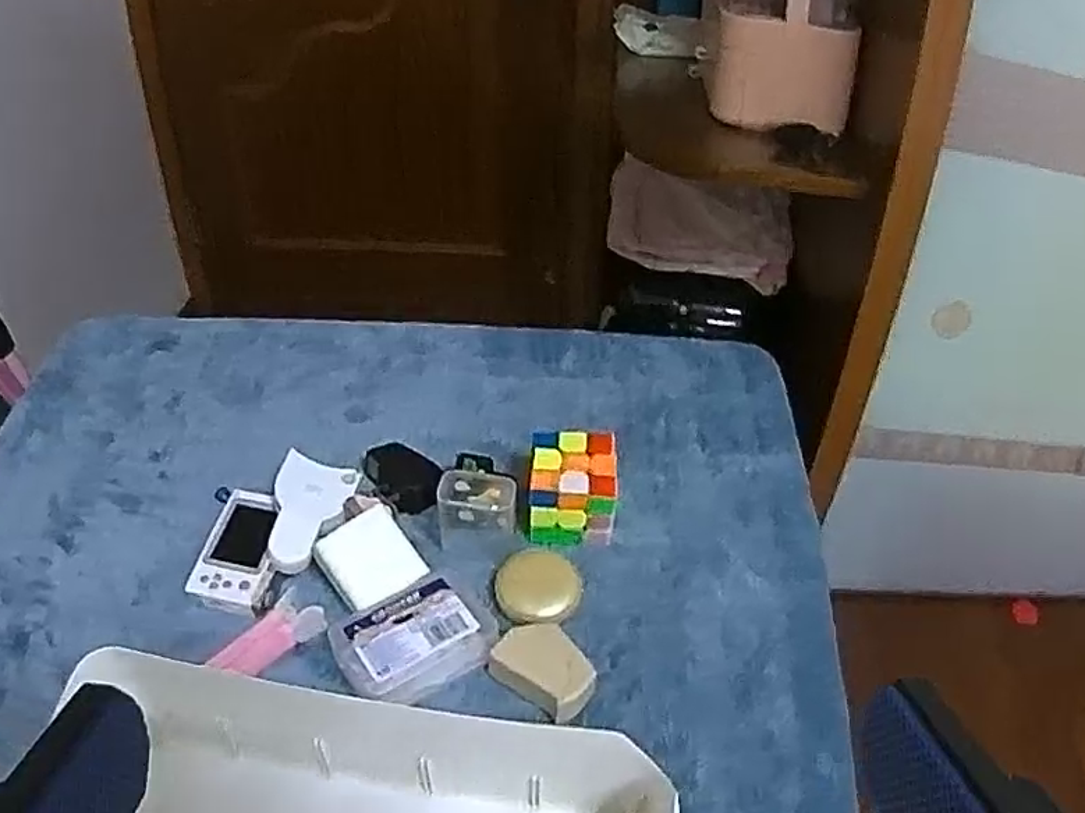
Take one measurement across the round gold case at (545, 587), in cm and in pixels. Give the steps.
Physical size: about 5.6 cm
Edges: (490, 587), (582, 587)
Apparent size = 582 - 490 = 92 px
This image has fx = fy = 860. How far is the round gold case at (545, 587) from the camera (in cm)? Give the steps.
Depth = focal length * physical size / apparent size = 860 * 5.6 / 92 = 52.3 cm
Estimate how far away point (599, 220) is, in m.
1.562
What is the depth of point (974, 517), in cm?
115.8
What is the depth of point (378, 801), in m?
0.434
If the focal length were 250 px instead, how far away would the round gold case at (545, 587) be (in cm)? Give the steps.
Depth = focal length * physical size / apparent size = 250 * 5.6 / 92 = 15.2 cm
